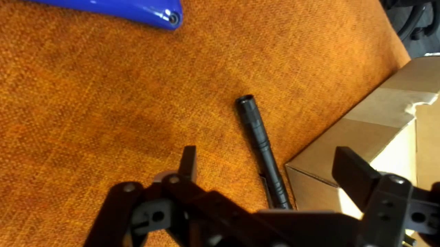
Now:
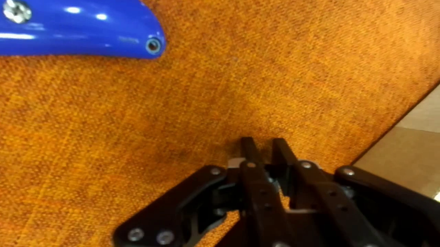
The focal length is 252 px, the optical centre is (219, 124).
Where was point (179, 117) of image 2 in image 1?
[184, 85]
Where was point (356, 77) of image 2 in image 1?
[319, 74]
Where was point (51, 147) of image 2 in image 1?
[74, 94]
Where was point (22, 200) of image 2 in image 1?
[44, 139]
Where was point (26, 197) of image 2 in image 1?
[48, 137]
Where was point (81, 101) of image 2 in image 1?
[105, 57]
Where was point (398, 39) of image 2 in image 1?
[350, 50]
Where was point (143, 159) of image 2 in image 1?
[150, 117]
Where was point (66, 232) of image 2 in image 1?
[79, 174]
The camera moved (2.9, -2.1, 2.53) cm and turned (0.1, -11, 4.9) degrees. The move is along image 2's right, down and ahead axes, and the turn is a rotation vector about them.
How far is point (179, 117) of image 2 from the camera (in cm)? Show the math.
Same point in image 1: (184, 85)
Lens distortion: small
Corrected for the turn = (184, 85) rotated by (-0.1, 11, -4.9) degrees = (229, 87)
Disparity in x = 229 - 179 = 50 px
Pixels from centre = 229 - 219 = 10 px
Depth = (focal length · move right - pixels from centre · move ahead) / disparity = (252 · 2.9 - 10 · 2.53) / 50 = (730.8 - 25.3) / 50 = 705.5 / 50 = 14.1 cm
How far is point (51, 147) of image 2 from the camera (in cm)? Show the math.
Same point in image 1: (74, 94)
Lens distortion: small
Corrected for the turn = (74, 94) rotated by (-0.1, 11, -4.9) degrees = (131, 106)
Disparity in x = 131 - 51 = 80 px
Pixels from centre = 131 - 219 = -88 px
Depth = (focal length · move right - pixels from centre · move ahead) / disparity = (252 · 2.9 - (-88) · 2.53) / 80 = (730.8 - (-222.64)) / 80 = 953.44 / 80 = 11.9 cm
